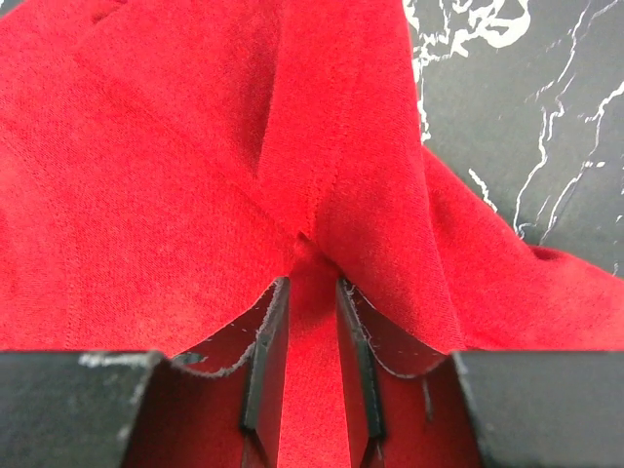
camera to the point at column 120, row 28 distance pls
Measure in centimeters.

Relative to the camera, the point at column 120, row 28 sits at a depth of 14.4 cm.

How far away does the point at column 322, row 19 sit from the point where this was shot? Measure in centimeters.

The camera is separated from the point at column 322, row 19 by 13.3 cm.

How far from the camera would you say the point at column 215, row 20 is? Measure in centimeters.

The distance from the camera to the point at column 215, row 20 is 14.7 cm.

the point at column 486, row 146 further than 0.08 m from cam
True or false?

True.

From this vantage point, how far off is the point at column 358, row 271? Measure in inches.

The point at column 358, row 271 appears at a camera distance of 5.5 in.

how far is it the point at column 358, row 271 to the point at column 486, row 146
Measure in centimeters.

The direct distance between the point at column 358, row 271 and the point at column 486, row 146 works out to 7.9 cm.

